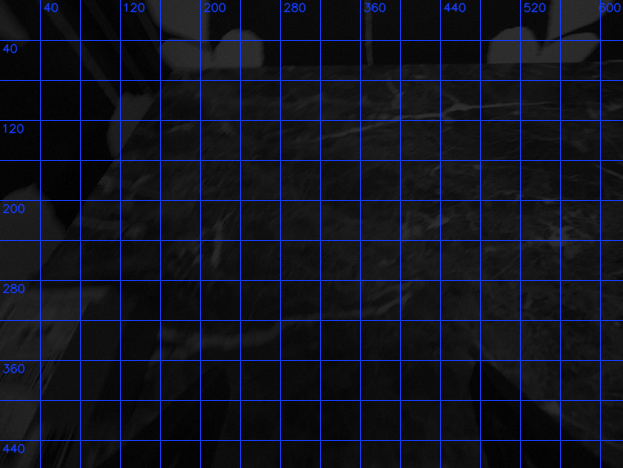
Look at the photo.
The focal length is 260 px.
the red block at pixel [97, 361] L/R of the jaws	left
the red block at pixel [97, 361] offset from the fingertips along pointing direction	3.2 centimeters
